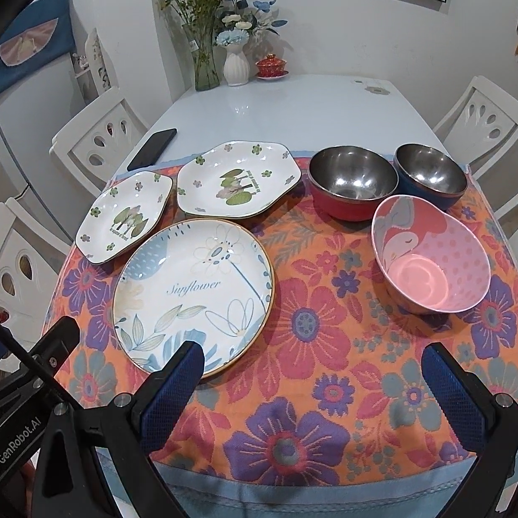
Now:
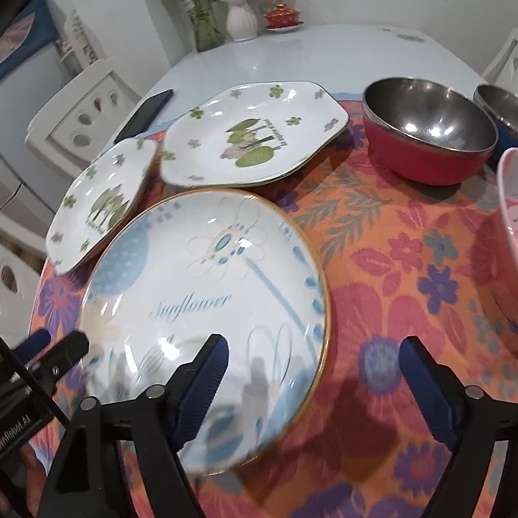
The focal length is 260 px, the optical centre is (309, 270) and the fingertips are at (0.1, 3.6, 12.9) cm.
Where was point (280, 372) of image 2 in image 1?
[246, 324]
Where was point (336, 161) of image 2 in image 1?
[291, 205]
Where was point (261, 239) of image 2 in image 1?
[240, 251]
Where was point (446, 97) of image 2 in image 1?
[365, 160]
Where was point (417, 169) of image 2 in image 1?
[338, 212]
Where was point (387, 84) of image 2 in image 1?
[326, 152]
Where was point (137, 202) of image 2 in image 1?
[157, 221]
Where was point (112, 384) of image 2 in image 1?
[134, 337]
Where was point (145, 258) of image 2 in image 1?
[164, 258]
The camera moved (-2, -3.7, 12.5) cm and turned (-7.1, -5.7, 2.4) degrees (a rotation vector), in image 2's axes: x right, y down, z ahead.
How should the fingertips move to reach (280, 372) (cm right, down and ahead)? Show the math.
In image 1: (246, 324)
Lens distortion: small
Without the rotation = (246, 324) rotated by (7.1, 5.7, -2.4) degrees = (275, 292)
Parallax in y = 292 - 372 = -80 px
Pixels from centre = 292 - 270 = 22 px
Depth = (focal length * move down - pixels from centre * move ahead) / parallax = (260 * (-3.7) - 22 * 12.5) / (-80) = (-962 - 275) / (-80) = -1237 / (-80) = 15.5 cm
Right of the camera ≈ -1.8 cm
Down from the camera ≈ 6.5 cm
From the fingertips = (right, down, depth) - fingertips = (-1.8, 6.5, 15.5) - (0.1, 3.6, 12.9) = (-1.9, 2.9, 2.6) cm
Between the fingers? no
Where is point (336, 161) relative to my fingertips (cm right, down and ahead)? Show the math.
In image 1: (291, 205)
Lens distortion: too large to triangulate
Depth ≈ 22.5 cm
Right of the camera ≈ 2.5 cm
Down from the camera ≈ -10.1 cm
From the fingertips = (right, down, depth) - fingertips = (2.5, -10.1, 22.5) - (0.1, 3.6, 12.9) = (2.4, -13.7, 9.6) cm
Between the fingers? no
